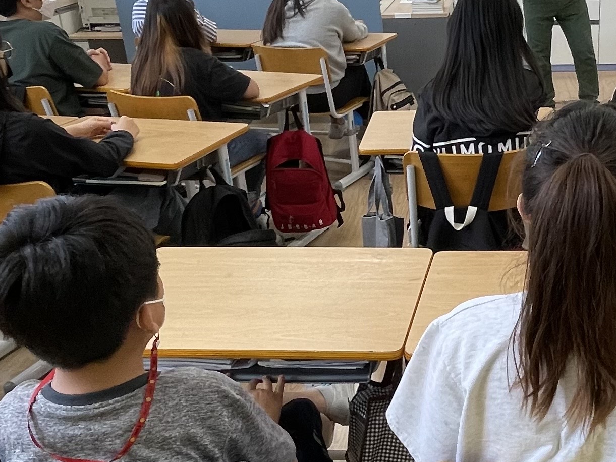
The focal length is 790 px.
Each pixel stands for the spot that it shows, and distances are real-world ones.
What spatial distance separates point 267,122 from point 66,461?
11.0 ft

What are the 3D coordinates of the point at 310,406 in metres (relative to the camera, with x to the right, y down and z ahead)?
(0.02, 0.33, 1.54)

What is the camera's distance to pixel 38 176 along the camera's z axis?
2.50 m

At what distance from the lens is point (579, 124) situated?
38.6 inches

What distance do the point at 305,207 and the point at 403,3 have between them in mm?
2620

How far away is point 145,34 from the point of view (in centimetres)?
344

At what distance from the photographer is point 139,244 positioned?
112 cm

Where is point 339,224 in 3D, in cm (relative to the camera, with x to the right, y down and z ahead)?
(18, -3, 368)

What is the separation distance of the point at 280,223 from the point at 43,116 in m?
0.89

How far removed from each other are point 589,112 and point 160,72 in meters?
2.61

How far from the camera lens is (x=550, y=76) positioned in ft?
15.7

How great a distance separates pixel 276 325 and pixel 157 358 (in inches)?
8.8

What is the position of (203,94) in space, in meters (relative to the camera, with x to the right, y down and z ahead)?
(-0.37, -0.56, 3.49)

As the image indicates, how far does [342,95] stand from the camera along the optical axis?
426 centimetres

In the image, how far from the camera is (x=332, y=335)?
146 cm

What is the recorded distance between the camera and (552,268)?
86 centimetres

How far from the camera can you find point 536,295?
88cm
